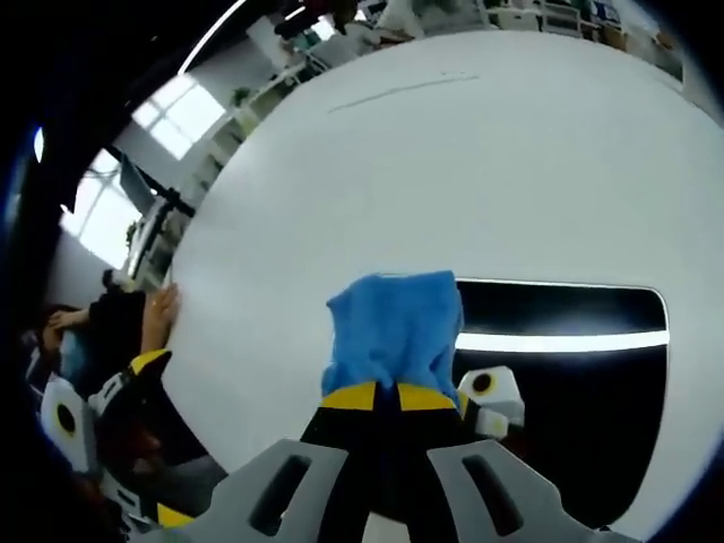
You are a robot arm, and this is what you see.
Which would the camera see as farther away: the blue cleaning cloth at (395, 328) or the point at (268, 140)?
the point at (268, 140)
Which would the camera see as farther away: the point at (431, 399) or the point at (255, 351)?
the point at (255, 351)
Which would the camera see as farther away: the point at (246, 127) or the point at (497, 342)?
the point at (246, 127)
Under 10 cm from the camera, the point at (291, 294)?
no
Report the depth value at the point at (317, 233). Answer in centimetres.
23.3 cm
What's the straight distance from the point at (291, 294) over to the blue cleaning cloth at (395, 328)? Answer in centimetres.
13.3 cm
